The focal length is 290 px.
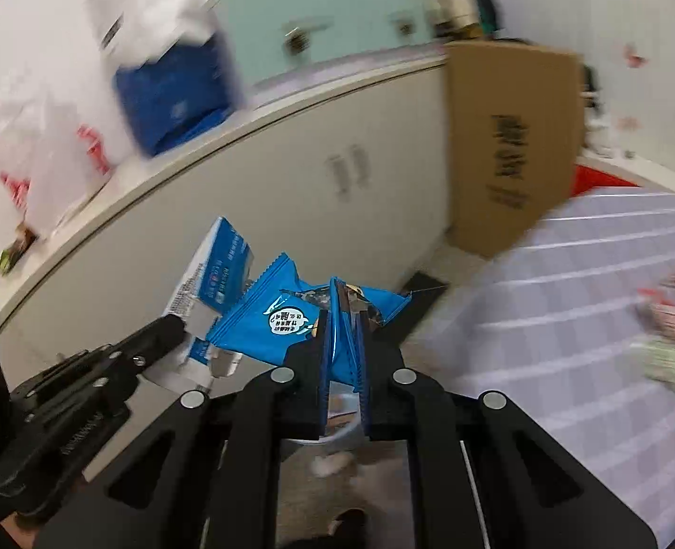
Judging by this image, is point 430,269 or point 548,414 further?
point 430,269

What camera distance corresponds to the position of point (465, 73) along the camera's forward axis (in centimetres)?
67.9

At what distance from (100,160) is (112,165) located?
0.181m

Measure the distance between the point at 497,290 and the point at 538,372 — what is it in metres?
0.069

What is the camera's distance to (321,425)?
6.6 centimetres

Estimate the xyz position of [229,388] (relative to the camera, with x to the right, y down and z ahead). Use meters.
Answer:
(-0.269, 0.291, 0.661)

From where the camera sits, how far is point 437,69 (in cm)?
72.8

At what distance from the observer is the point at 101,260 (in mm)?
354

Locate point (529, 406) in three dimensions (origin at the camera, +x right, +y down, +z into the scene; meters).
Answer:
(0.100, 0.073, 0.119)

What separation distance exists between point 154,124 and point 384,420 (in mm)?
628

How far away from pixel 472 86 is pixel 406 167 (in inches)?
13.92

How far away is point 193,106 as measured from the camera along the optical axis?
1.587ft

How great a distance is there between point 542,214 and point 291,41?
919mm

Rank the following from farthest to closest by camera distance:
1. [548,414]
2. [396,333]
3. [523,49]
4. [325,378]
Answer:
[396,333] → [523,49] → [548,414] → [325,378]

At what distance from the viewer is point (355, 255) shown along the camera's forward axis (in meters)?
0.809

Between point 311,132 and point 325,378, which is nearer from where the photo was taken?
point 325,378

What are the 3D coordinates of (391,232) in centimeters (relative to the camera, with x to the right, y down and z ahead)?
(16.9, -13.0, 89.0)

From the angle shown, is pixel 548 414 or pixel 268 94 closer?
pixel 548 414

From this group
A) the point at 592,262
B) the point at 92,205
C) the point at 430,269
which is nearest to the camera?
the point at 592,262

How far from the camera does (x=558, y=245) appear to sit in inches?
7.43

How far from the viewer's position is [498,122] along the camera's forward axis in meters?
0.721

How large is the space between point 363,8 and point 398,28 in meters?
0.166

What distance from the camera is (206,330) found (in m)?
0.174
